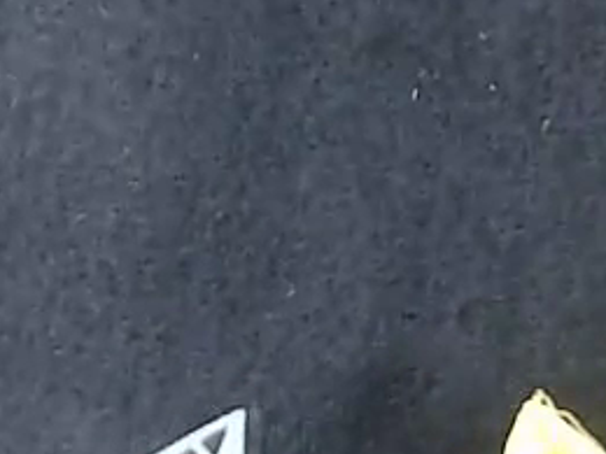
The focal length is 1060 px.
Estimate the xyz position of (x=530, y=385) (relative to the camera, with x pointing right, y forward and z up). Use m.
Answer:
(0.029, 0.135, -0.020)

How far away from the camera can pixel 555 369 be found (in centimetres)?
13.5

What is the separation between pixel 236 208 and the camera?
14.8 cm

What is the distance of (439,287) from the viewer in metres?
0.140

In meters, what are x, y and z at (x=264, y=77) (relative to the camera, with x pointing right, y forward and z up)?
(-0.005, 0.149, 0.021)

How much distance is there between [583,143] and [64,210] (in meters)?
0.073

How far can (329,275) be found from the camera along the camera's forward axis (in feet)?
0.470

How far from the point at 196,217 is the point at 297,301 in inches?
0.74

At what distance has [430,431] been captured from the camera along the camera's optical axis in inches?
5.40

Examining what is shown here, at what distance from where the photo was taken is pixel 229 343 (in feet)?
0.475

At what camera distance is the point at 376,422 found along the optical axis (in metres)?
0.139

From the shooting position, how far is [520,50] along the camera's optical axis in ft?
0.466

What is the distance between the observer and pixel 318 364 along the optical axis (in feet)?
0.465

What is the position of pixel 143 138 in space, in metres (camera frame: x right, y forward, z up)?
(-0.023, 0.152, 0.013)

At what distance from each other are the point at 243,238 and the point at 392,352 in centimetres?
2.6

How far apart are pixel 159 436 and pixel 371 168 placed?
47 millimetres

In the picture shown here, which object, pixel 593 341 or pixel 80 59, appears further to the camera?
pixel 80 59

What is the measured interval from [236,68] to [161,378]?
4.5 centimetres
